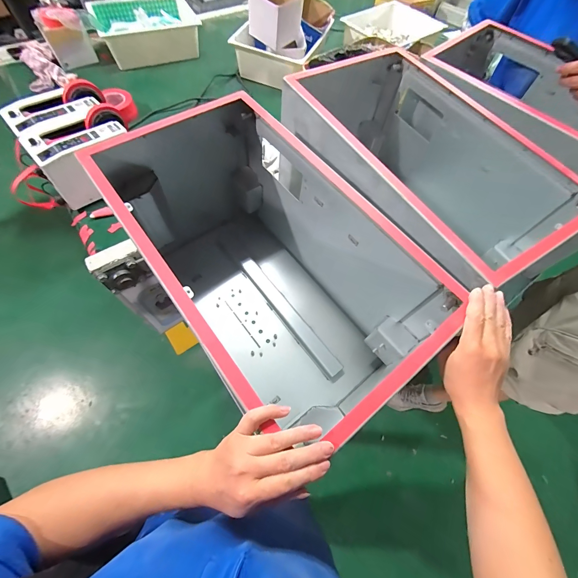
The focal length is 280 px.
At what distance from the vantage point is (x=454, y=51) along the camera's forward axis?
2.589ft

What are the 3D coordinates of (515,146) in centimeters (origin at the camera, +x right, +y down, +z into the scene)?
(42.4, -26.6, 53.2)

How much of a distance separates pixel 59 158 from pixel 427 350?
0.85 meters

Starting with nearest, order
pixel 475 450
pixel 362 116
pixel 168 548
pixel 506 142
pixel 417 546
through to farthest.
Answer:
pixel 168 548 → pixel 475 450 → pixel 506 142 → pixel 362 116 → pixel 417 546

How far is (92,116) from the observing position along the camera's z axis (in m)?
0.70

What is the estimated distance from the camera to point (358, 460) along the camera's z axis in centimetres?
121.5

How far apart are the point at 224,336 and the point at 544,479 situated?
150.5 centimetres

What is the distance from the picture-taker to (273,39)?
0.94 meters

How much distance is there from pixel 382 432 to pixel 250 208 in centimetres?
111.9

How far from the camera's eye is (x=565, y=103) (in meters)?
0.72

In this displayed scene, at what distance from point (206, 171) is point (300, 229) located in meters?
0.26

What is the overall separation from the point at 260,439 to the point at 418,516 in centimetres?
124.4

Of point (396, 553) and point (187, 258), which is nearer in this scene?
point (187, 258)

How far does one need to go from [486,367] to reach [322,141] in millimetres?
453

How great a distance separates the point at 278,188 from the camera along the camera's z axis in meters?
0.58

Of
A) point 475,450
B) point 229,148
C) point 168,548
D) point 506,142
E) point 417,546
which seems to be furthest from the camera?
point 417,546

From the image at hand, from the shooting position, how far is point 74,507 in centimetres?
26.9

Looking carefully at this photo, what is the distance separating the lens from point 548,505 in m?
1.15

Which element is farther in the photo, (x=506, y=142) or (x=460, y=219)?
(x=460, y=219)

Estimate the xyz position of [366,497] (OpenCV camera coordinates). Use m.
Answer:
(0.319, 0.856, 1.168)

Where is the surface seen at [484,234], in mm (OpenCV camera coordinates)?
(463, -130, 674)

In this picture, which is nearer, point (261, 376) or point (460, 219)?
point (261, 376)

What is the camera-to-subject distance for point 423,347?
0.33 meters
